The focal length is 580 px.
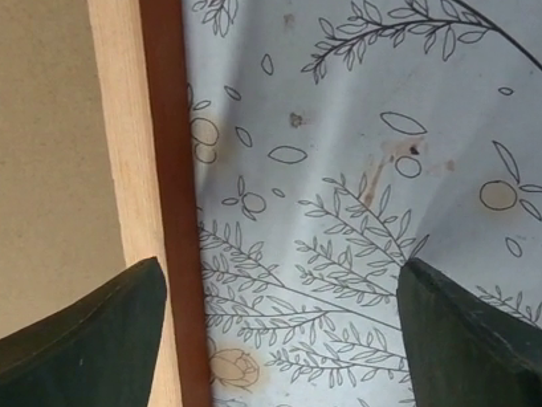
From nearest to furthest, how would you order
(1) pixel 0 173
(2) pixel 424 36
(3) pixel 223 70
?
(2) pixel 424 36, (3) pixel 223 70, (1) pixel 0 173

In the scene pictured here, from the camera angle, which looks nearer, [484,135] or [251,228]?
[484,135]

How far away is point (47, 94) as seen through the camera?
16.6 cm

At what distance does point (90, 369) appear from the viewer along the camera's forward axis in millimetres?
94

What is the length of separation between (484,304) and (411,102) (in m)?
0.052

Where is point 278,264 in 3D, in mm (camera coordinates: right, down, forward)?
(2, 18, 169)

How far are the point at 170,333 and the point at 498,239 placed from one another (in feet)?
0.326

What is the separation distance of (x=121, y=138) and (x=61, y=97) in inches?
1.17

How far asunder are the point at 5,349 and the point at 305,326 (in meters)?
0.102

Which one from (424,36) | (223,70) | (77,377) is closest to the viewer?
(77,377)

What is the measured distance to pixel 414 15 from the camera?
0.127m

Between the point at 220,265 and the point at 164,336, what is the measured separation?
0.091ft

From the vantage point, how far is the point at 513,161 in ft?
0.434

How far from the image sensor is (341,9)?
13.2cm

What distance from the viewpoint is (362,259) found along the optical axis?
15.8 cm

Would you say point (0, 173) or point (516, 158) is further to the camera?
point (0, 173)

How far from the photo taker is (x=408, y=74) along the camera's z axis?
0.435ft

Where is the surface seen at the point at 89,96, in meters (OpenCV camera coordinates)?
(-0.051, -0.030, 0.162)

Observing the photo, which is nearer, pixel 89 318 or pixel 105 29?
pixel 89 318

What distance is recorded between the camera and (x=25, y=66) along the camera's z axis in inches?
6.47

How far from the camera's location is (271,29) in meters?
0.140

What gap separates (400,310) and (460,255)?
2.1 centimetres

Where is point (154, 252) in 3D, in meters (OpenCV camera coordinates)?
(-0.033, 0.014, 0.164)
